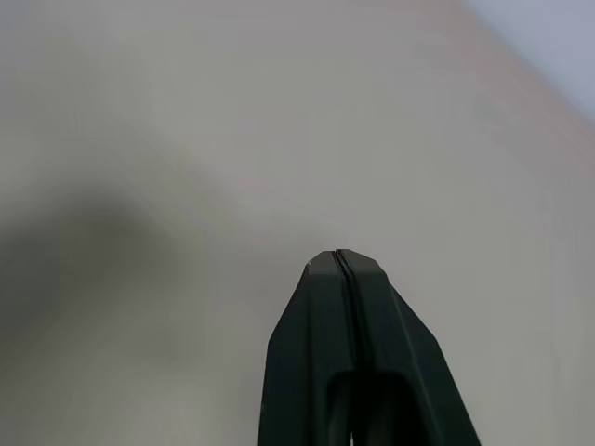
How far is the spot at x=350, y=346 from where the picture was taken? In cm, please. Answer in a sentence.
Measured from the camera, the spot at x=350, y=346 is 6.3 centimeters away.
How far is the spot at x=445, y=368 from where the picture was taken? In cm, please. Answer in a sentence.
Measured from the camera, the spot at x=445, y=368 is 6.2 centimeters away.
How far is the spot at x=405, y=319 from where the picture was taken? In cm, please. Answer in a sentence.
Measured from the camera, the spot at x=405, y=319 is 6.8 centimeters away.
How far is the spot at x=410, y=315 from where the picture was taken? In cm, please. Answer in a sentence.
Measured from the camera, the spot at x=410, y=315 is 6.9 centimeters away.
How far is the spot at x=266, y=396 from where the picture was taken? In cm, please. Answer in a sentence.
Measured from the camera, the spot at x=266, y=396 is 5.8 centimeters away.
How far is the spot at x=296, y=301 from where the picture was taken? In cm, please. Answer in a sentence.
Measured from the camera, the spot at x=296, y=301 is 7.3 centimeters away.
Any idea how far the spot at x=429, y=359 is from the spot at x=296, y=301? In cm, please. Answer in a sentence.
Going straight from the spot at x=429, y=359 to the spot at x=296, y=301 covers 2.6 centimeters.
